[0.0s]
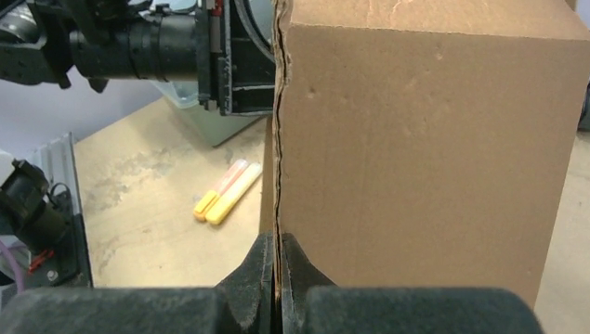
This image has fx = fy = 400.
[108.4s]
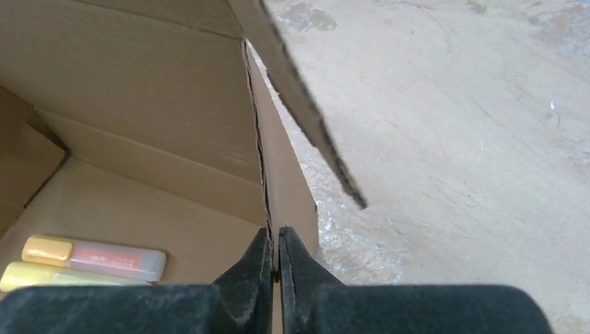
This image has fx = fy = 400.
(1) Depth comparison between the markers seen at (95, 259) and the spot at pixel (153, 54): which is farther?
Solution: That would be the markers seen at (95, 259).
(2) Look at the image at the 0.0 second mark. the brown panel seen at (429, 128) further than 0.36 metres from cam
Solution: No
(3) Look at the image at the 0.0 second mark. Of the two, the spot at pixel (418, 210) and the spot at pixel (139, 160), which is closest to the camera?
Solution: The spot at pixel (418, 210) is nearer.
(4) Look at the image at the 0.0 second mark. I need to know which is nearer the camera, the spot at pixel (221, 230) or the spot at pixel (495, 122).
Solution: The nearer one is the spot at pixel (495, 122).
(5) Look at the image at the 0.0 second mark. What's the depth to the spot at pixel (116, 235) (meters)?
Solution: Depth: 0.619 metres.
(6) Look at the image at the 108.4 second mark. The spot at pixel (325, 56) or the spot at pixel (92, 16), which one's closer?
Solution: The spot at pixel (92, 16) is the nearer one.
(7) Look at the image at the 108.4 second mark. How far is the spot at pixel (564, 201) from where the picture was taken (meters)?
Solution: It's about 0.318 metres away.
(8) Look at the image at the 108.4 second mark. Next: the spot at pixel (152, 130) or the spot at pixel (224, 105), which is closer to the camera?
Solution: The spot at pixel (224, 105) is closer to the camera.
